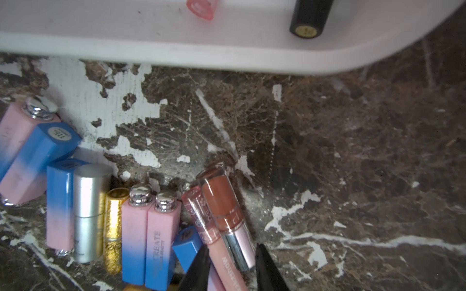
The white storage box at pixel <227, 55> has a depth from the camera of 5.1 cm.
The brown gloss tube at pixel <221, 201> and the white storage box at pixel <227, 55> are 9.1 cm apart.
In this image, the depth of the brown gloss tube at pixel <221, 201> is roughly 11.7 cm.
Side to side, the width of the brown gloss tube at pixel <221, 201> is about 2.0 cm.
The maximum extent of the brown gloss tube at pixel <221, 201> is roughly 7.9 cm.
